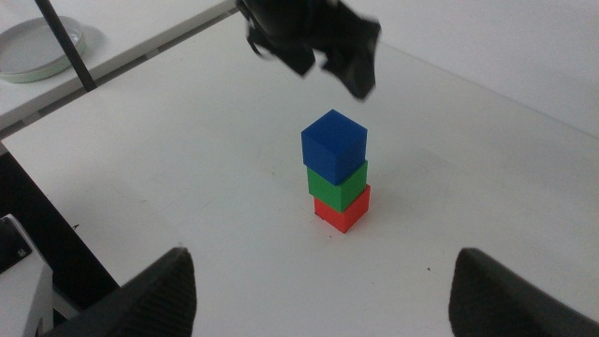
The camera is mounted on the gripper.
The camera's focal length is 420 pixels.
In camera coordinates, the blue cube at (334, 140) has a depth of 0.43 m.
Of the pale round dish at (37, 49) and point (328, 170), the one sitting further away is the pale round dish at (37, 49).
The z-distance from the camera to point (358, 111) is 0.68 m.
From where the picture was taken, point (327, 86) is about 0.73 m away.
